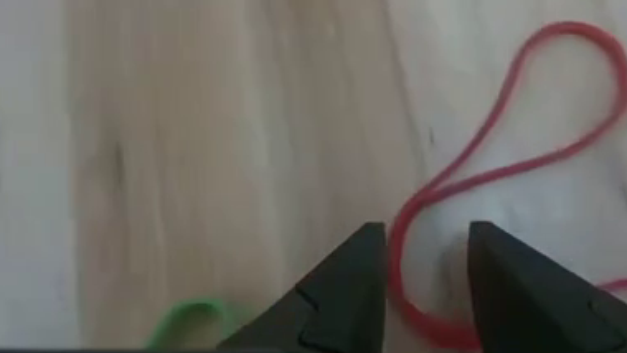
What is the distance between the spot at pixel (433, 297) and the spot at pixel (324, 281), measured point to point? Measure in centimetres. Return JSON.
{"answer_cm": 4.2}
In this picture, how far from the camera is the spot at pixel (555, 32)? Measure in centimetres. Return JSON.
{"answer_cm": 12.2}
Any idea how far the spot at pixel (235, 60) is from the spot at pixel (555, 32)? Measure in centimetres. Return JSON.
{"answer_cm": 7.7}
